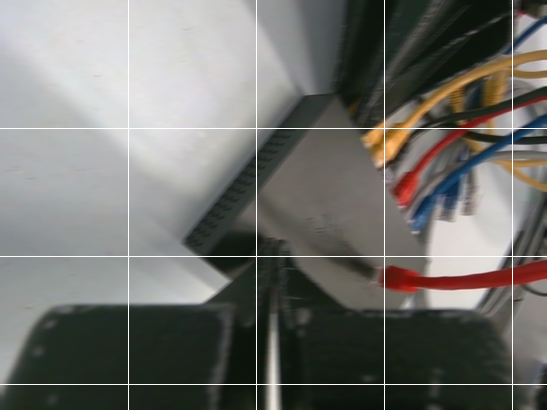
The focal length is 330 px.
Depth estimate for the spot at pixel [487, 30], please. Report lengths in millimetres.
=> 152mm
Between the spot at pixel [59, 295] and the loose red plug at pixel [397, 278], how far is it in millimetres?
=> 156mm
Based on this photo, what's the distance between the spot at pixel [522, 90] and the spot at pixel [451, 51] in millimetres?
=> 219mm
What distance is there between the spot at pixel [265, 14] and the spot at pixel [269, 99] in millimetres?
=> 37mm
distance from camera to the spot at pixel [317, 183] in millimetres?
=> 159mm
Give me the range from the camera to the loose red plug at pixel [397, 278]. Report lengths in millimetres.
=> 178mm
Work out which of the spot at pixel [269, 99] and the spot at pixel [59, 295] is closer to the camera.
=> the spot at pixel [59, 295]
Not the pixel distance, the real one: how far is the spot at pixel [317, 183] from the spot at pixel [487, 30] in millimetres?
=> 105mm
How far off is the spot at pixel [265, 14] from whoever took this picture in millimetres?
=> 153mm
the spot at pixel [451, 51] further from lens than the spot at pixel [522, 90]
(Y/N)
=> N
